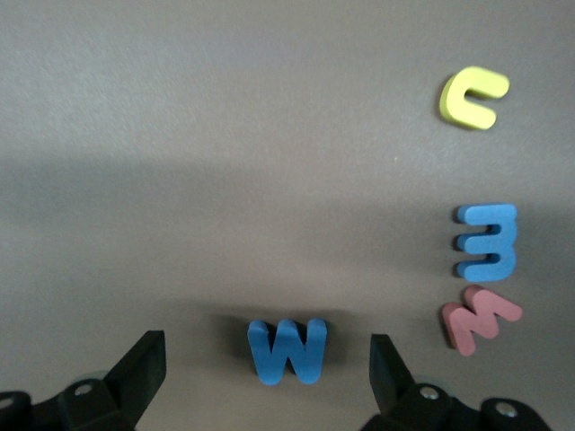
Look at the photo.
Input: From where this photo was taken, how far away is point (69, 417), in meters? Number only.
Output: 0.091
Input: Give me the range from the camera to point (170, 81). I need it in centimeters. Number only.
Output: 16.0
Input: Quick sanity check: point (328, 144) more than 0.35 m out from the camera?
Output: no
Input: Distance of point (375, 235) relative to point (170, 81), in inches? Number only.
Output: 4.7
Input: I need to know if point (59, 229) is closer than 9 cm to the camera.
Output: no
